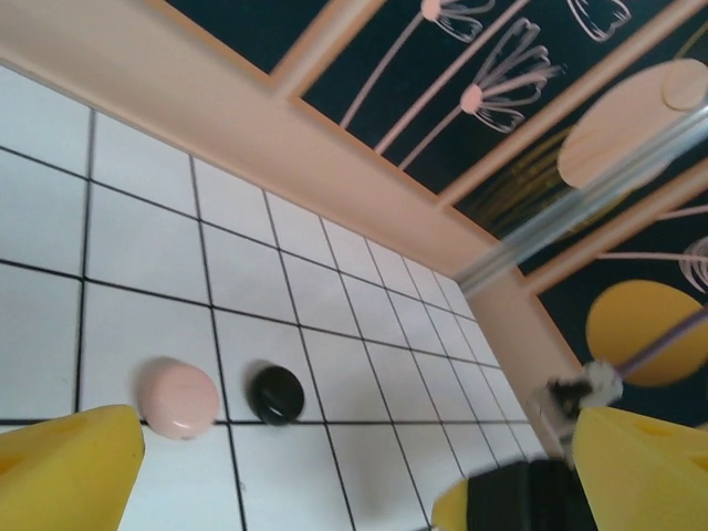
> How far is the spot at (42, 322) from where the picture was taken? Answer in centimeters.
26.1
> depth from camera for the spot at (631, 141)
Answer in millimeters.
757
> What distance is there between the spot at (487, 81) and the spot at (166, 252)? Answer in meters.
0.448
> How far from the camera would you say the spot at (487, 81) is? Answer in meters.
0.563
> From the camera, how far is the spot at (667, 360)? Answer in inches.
27.5
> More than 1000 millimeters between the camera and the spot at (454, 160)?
No
